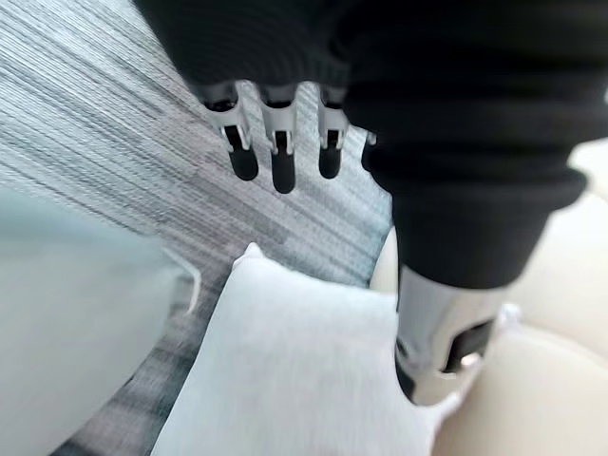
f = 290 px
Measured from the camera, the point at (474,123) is 47 mm away.
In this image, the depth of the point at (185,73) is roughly 79 mm.
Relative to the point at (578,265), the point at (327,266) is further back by 266 mm.
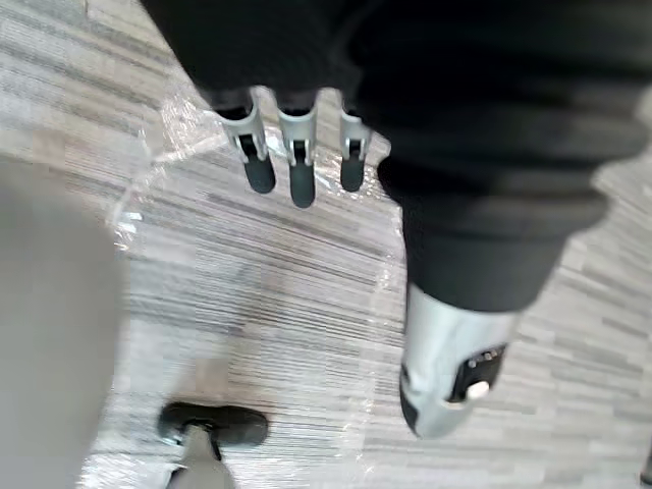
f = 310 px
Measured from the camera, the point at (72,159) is 430 mm away.
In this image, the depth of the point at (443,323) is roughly 72 mm.
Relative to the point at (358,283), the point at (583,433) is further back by 305 mm.
